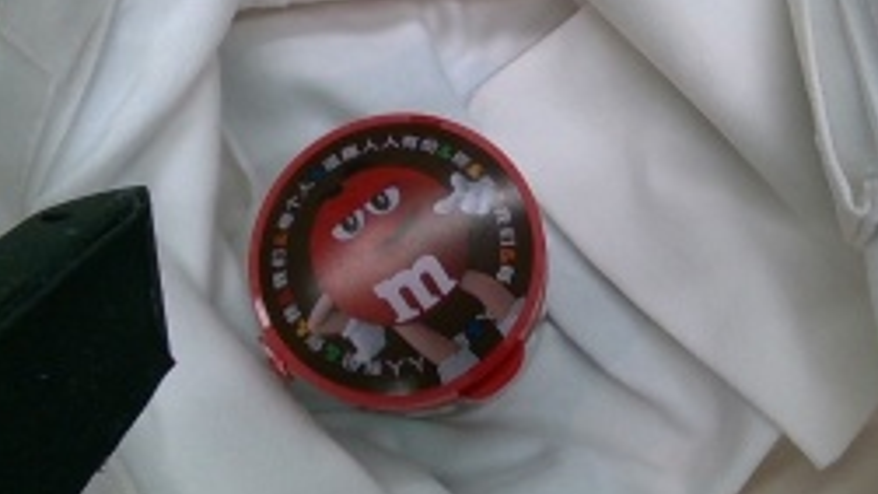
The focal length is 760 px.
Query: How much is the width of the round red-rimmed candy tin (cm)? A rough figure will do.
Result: 6 cm.
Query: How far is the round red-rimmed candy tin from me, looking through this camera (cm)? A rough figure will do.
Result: 16 cm.
